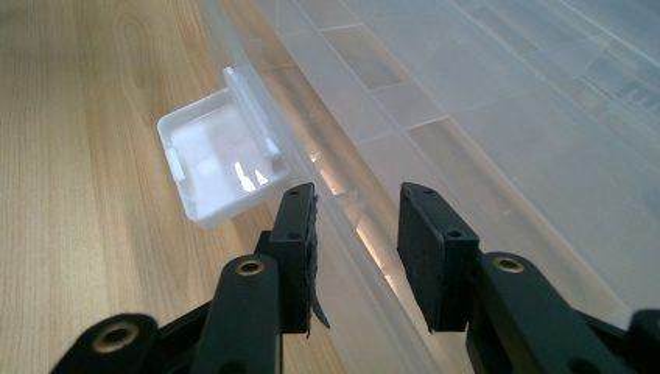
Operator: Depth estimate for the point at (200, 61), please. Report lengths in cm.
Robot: 32.0 cm
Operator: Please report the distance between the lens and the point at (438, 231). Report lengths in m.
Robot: 0.074 m
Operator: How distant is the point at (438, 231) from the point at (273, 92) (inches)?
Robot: 10.3 in
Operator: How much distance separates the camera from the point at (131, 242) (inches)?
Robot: 8.1 in
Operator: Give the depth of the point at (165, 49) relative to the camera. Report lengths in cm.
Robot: 32.3 cm
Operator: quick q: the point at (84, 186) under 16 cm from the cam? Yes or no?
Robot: No
